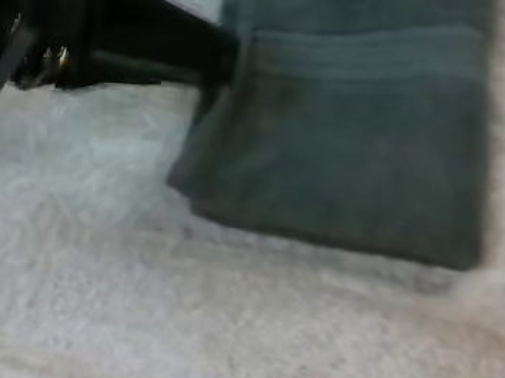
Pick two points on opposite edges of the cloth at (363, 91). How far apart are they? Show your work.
Real size: about 12.9 cm
Edge pixels: (233, 83), (487, 99)
Size in the image = sqrt((487 - 233)^2 + (99 - 83)^2) = 255 px
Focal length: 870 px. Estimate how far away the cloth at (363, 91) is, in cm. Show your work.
Depth = focal length * real size / size in the image = 870 * 12.9 / 255 = 44.0 cm
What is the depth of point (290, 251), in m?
0.419
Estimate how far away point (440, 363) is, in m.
0.381
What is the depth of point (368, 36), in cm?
44.5
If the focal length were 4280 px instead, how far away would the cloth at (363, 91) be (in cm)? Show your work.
Depth = focal length * real size / size in the image = 4280 * 12.9 / 255 = 216.5 cm
